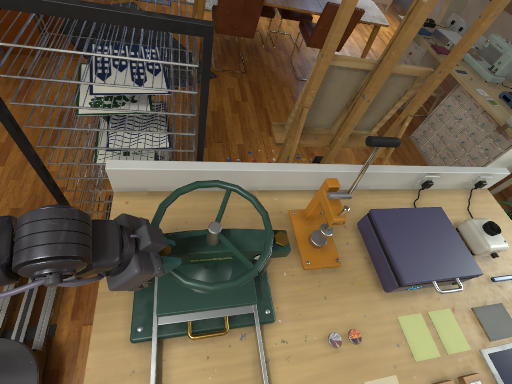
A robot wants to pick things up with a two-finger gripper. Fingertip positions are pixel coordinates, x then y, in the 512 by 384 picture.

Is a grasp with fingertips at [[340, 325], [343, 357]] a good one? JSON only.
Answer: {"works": false, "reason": "slips"}

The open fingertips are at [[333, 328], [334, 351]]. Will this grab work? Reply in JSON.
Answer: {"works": true}

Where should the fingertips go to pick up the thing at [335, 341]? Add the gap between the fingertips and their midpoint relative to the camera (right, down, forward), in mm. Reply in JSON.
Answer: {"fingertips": [[332, 327], [336, 353]], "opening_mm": 69, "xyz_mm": [241, 453, 818]}

